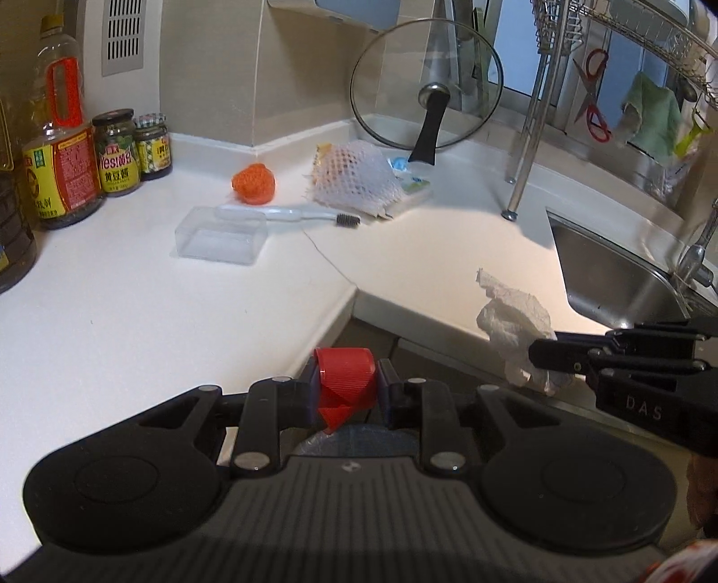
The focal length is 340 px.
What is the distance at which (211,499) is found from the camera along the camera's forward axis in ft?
0.153

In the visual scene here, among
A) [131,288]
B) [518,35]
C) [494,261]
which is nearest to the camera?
[131,288]

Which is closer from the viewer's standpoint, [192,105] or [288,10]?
[288,10]

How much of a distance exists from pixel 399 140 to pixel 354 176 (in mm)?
416

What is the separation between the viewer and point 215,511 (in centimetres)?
4.4

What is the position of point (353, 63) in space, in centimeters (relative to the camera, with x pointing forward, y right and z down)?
(55.8, 0.6, -43.7)

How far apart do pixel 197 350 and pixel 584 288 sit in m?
0.773

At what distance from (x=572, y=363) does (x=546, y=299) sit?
21.1 centimetres

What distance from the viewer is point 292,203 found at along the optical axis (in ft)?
1.399

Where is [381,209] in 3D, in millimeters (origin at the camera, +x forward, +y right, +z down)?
(402, 39, -93)

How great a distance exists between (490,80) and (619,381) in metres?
0.818

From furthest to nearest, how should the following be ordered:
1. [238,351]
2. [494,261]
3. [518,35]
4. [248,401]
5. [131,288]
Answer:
[518,35] → [494,261] → [131,288] → [238,351] → [248,401]

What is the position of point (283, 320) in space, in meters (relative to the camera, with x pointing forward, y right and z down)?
(0.265, -0.053, 0.029)

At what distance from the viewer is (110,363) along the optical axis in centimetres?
20.1

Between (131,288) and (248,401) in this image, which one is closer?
(248,401)

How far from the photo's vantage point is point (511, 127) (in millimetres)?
663

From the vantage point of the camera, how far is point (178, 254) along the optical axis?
0.312 meters

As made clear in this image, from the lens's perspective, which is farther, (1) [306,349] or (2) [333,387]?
(1) [306,349]

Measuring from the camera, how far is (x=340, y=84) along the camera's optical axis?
1.828 ft

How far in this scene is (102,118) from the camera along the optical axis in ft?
1.055

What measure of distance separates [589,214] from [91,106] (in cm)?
100.9

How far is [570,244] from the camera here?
60.8cm

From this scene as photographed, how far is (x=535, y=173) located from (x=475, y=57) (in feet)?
1.042
